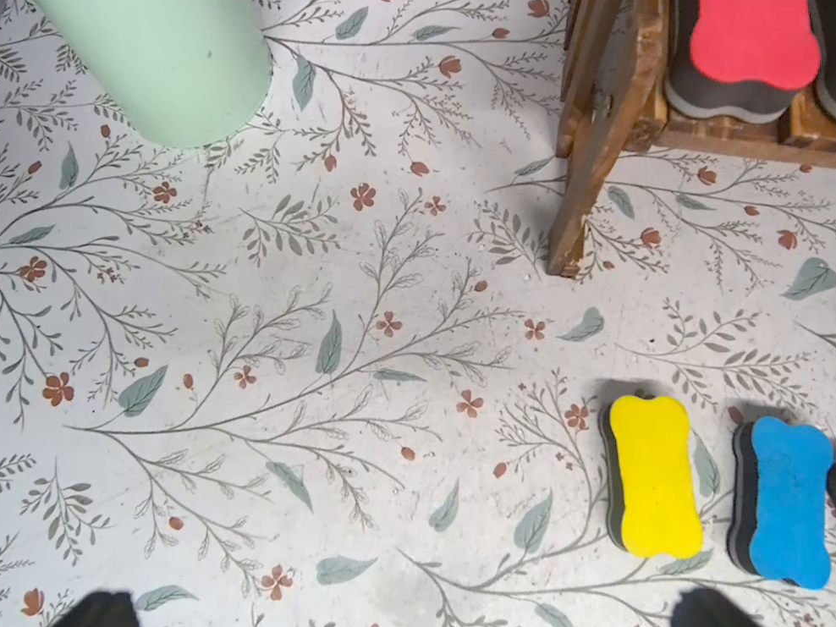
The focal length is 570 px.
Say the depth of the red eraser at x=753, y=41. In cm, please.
17.2 cm
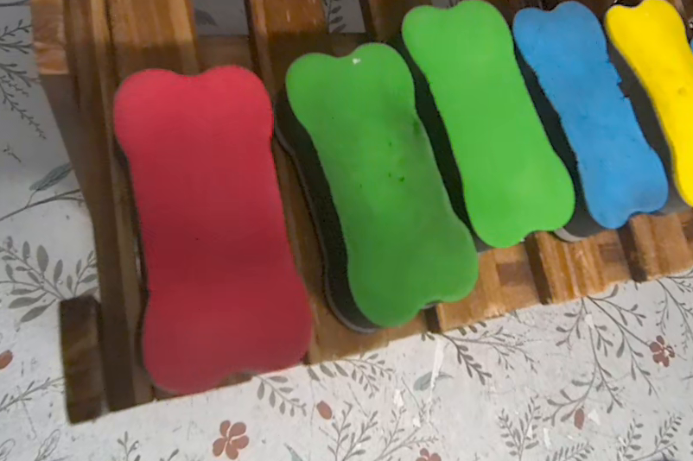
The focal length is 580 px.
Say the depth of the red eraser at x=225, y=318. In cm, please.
12.6 cm
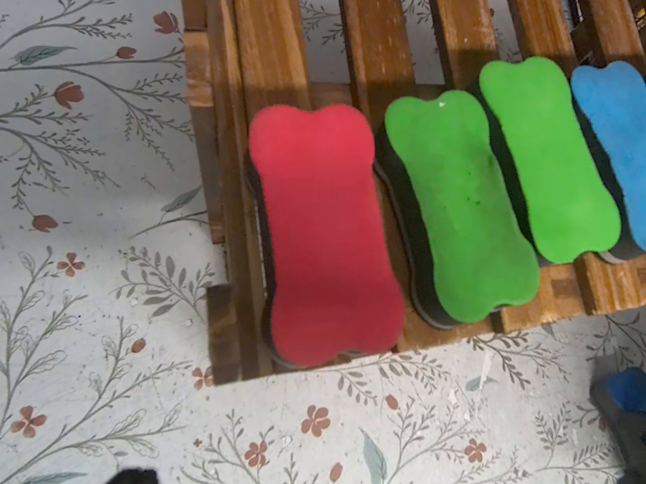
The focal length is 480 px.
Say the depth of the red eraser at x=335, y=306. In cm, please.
12.8 cm
